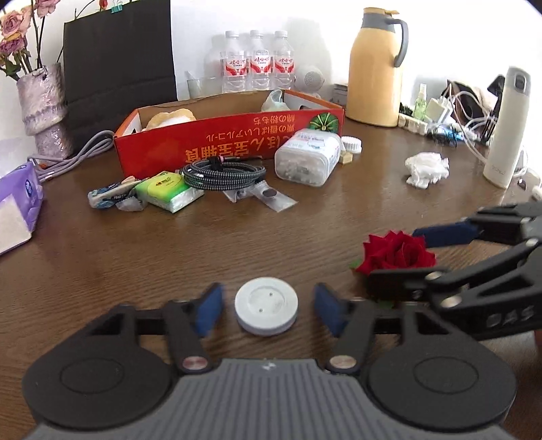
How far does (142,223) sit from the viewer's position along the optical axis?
233 millimetres

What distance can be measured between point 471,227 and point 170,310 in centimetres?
20.4

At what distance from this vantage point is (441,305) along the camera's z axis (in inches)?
3.43

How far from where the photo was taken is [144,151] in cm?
27.3

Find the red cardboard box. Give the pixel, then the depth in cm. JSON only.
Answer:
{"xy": [230, 143], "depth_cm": 31.4}

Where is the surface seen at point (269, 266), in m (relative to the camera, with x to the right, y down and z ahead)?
(0.000, 0.030, 0.191)

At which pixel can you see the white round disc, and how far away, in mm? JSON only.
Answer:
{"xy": [267, 309], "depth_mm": 149}

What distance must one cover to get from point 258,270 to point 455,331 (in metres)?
0.144

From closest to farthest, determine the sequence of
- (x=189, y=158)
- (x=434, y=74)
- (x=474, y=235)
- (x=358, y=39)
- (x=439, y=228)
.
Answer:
(x=474, y=235) → (x=439, y=228) → (x=189, y=158) → (x=358, y=39) → (x=434, y=74)

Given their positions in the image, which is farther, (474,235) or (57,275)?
(57,275)

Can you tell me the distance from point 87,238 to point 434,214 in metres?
0.382

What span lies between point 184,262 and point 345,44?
763 mm

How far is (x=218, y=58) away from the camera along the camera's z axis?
0.511 metres

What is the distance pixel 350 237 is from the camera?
21.6 cm

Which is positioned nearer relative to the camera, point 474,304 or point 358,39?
point 474,304

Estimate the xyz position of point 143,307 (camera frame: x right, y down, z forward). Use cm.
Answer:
(-8.9, 5.8, 15.7)

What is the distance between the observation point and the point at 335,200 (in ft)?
0.869

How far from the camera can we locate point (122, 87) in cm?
39.9

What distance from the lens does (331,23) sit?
1.769 feet
